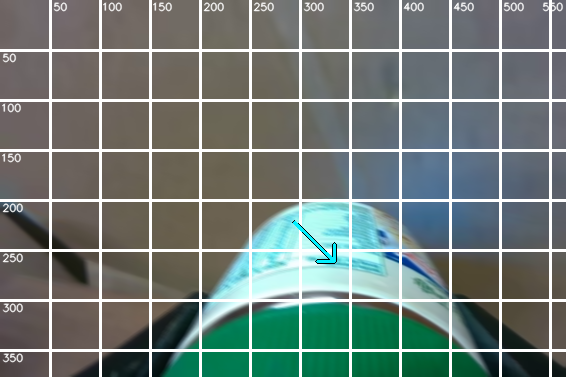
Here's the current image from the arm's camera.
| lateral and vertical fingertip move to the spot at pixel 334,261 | Right: 1 millimetre, up: 24 millimetres |
